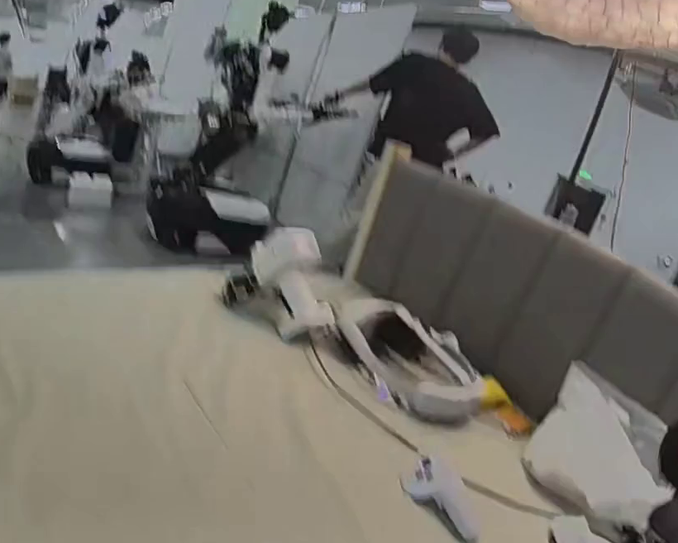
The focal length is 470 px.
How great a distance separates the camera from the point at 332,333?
857 millimetres

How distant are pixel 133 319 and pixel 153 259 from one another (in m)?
1.75

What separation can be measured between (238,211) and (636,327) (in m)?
2.26

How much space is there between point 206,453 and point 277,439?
9.7 centimetres

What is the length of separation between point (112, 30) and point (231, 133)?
5.977ft

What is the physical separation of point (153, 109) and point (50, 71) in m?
3.23

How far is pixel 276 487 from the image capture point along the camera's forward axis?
1.507 ft

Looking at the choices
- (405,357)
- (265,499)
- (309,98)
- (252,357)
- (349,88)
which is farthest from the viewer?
(309,98)

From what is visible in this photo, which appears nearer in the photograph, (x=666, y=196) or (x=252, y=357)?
(x=252, y=357)

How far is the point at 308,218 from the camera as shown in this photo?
130.63 inches

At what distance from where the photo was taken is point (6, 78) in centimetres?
485.1

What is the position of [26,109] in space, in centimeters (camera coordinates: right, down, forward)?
(-396.5, -239.2, 514.6)

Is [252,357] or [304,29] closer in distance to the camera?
[252,357]

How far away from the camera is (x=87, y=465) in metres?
0.39

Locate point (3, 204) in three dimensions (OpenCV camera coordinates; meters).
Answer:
(-2.179, -0.583, 2.611)

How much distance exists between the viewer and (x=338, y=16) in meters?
3.25

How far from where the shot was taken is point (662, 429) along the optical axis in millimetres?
608

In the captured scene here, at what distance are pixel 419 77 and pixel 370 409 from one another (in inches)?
80.88

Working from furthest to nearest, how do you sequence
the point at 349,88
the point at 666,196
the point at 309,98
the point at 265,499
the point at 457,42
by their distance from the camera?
the point at 666,196, the point at 309,98, the point at 349,88, the point at 457,42, the point at 265,499

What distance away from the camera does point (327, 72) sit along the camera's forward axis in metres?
3.28

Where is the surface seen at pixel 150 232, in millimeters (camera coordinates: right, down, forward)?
(-1119, -275, 2700)

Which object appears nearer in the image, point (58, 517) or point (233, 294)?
point (58, 517)

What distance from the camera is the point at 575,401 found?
70.7cm
